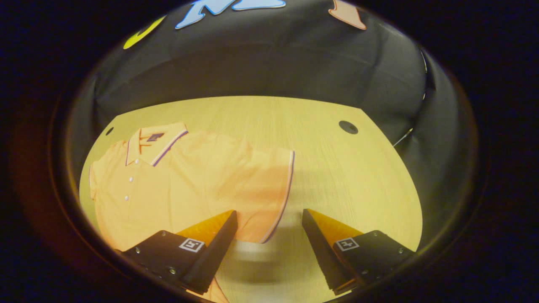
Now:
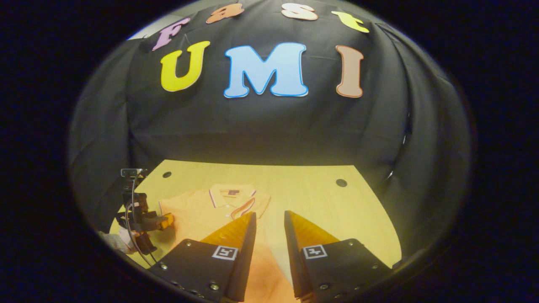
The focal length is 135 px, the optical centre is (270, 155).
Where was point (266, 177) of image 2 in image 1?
[212, 112]
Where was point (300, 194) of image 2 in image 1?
[265, 137]
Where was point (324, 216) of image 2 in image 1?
[317, 192]
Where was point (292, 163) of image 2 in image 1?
[262, 95]
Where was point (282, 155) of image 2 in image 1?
[246, 80]
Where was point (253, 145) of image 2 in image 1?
[201, 70]
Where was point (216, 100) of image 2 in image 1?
[165, 31]
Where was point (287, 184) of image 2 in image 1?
[245, 120]
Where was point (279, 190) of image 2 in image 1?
[225, 130]
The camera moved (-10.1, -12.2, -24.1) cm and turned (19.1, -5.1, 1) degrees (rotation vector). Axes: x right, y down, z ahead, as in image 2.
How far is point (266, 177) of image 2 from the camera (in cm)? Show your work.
In image 1: (212, 112)
Lens distortion: too large to triangulate
Depth ≈ 57.9 cm
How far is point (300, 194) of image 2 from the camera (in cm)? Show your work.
In image 1: (265, 137)
Lens distortion: too large to triangulate
Depth ≈ 48.1 cm
